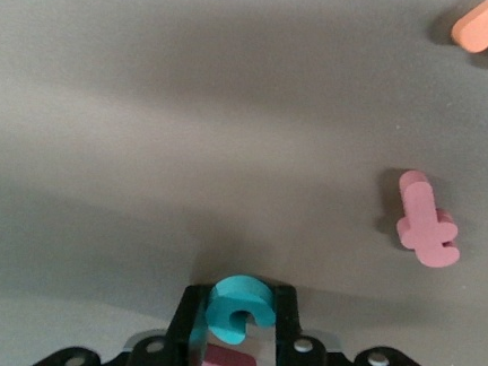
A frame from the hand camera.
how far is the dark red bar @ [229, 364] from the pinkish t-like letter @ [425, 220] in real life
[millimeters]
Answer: 93
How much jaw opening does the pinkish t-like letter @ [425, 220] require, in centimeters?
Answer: 1.6
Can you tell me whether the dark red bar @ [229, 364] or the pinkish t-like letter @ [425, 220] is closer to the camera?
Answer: pinkish t-like letter
